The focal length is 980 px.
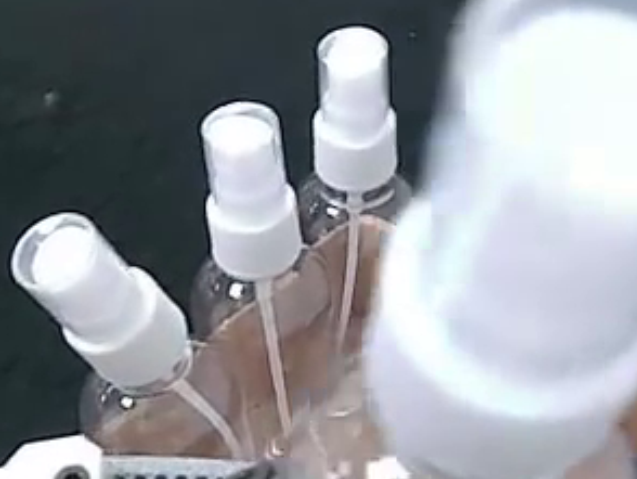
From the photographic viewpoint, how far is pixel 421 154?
0.42m

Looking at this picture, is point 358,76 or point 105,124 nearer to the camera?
point 358,76

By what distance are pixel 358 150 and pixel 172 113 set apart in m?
0.19

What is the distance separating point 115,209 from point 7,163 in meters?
0.06

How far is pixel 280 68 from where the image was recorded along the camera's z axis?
456mm

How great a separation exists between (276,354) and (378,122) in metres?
0.07

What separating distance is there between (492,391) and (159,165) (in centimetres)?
34.6

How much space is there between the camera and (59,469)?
15.4cm

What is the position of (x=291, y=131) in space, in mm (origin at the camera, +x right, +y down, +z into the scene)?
(-11, -46, 430)

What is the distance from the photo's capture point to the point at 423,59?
1.493 ft

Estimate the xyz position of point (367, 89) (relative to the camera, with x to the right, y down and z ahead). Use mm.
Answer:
(13, -39, 259)

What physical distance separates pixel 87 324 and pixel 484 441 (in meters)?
0.13

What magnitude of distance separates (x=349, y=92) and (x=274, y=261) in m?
0.05

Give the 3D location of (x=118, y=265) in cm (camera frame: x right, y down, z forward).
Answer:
(-4.1, 0.6, 20.9)

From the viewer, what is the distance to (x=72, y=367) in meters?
0.36

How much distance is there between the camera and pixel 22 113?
17.48 inches

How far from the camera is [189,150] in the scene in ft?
1.39

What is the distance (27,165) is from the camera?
422 millimetres

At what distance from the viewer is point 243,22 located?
0.48 metres
